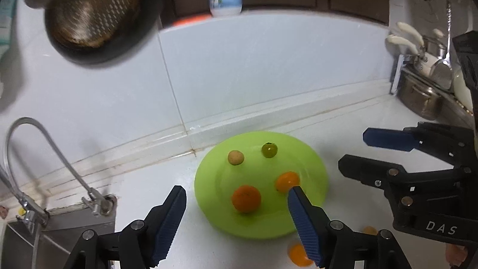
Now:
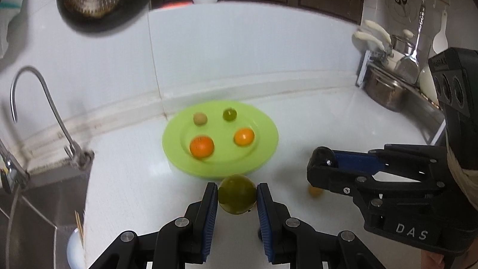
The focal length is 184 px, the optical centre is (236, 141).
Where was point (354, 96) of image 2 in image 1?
[389, 106]
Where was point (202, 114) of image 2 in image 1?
[238, 153]
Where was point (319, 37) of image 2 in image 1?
[354, 46]
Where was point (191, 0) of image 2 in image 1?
[210, 13]
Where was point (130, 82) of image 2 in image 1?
[148, 117]
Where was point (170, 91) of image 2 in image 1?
[196, 124]
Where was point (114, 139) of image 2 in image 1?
[137, 182]
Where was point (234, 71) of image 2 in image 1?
[268, 95]
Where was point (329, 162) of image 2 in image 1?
moved
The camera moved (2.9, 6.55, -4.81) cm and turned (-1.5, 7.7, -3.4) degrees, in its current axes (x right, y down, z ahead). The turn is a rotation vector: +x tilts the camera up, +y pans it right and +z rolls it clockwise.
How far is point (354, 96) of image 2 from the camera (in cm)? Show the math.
Match in image 1: (389, 106)
Lens distortion: too large to triangulate
Estimated depth ≈ 54.1 cm
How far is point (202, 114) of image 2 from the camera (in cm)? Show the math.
Match in image 1: (238, 153)
Lens distortion: small
Corrected for the turn = (238, 153) rotated by (1.5, -7.7, 3.4) degrees = (213, 148)
Disparity in y = 148 - 114 = 34 px
Pixels from centre = 148 - 141 = 7 px
Depth = (focal length · move down - pixels from centre · move ahead) / disparity = (184 · 6.55 - 7 · (-4.81)) / 34 = (1205.2 - (-33.67)) / 34 = 1238.87 / 34 = 36.4 cm
